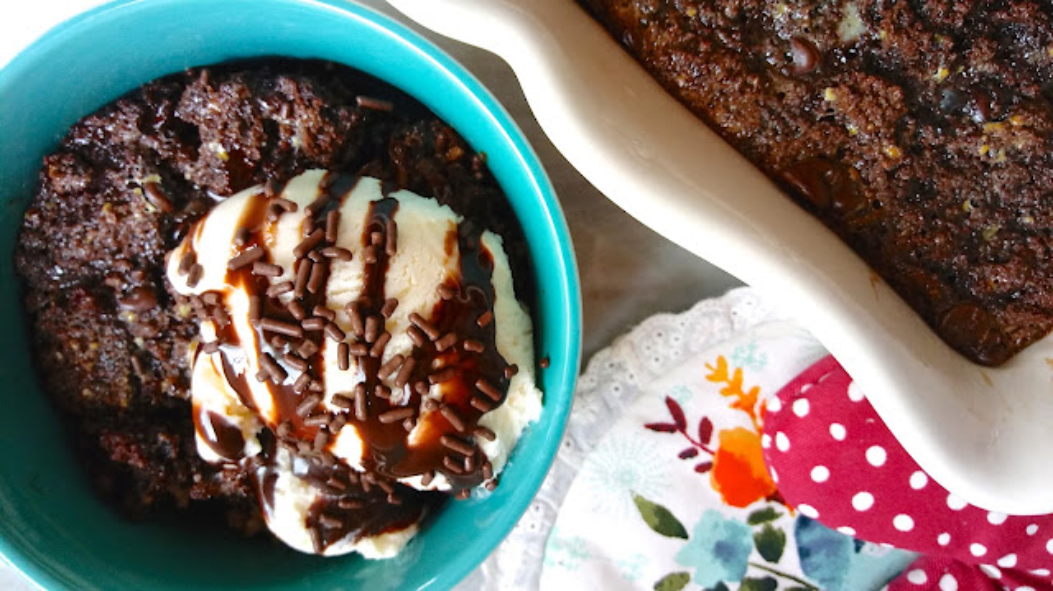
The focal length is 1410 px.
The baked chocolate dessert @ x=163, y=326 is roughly 0.122 m across.
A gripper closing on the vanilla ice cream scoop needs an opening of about 0.077 m.
